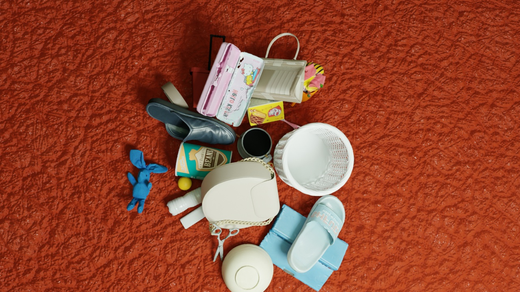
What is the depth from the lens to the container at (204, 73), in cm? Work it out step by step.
Edges: (224, 35), (193, 107)
Physical size across the line of sight ≈ 22.9 cm
Size in the image = √((224 - 193)² + (107 - 35)²) = 78 px
Focal length ≈ 370 px
Distance from the camera = focal length × physical size / size in the image = 370 × 22.9 / 78 = 108.6 cm
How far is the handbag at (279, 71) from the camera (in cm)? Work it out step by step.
Edges: (285, 32), (276, 100)
Physical size across the line of sight ≈ 19.4 cm
Size in the image = √((285 - 276)² + (100 - 32)²) = 69 px
Distance from the camera = focal length × physical size / size in the image = 370 × 19.4 / 69 = 104.0 cm
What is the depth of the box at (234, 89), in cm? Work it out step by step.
Edges: (235, 45), (206, 116)
Physical size across the line of sight ≈ 20.4 cm
Size in the image = √((235 - 206)² + (116 - 45)²) = 77 px
Distance from the camera = focal length × physical size / size in the image = 370 × 20.4 / 77 = 98.0 cm
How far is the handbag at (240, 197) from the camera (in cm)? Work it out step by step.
Edges: (201, 194), (278, 194)
Physical size across the line of sight ≈ 21.0 cm
Size in the image = 278 - 201 = 77 px
Distance from the camera = focal length × physical size / size in the image = 370 × 21.0 / 77 = 100.9 cm
